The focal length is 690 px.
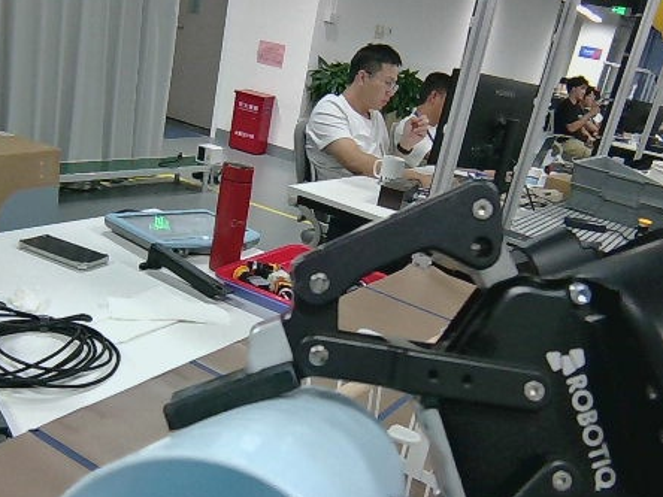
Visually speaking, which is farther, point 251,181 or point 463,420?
point 251,181

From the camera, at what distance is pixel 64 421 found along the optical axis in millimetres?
698

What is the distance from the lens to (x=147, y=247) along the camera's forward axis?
1.415 meters

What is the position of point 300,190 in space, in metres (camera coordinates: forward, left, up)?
(2.322, 0.103, 0.193)

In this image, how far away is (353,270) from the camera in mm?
182

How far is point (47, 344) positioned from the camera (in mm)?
992

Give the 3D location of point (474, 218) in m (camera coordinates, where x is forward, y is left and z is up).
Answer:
(0.187, -0.038, 0.008)

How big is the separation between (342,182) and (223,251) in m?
1.138

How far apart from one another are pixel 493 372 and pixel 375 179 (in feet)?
8.053

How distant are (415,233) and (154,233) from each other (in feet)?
4.380

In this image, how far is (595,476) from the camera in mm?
188

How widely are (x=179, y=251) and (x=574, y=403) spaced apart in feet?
4.222

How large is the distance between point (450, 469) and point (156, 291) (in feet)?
3.692

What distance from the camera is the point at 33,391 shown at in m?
0.873

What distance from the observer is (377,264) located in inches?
7.19

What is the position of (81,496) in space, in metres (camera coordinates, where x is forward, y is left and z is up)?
(0.155, 0.058, -0.057)

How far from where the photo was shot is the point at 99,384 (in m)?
0.921

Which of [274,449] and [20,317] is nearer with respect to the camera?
[274,449]

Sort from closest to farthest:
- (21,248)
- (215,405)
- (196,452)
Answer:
(196,452) → (215,405) → (21,248)

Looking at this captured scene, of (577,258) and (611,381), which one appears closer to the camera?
(611,381)

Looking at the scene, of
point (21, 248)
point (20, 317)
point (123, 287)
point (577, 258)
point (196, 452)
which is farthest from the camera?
point (21, 248)

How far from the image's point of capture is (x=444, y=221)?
0.185 metres
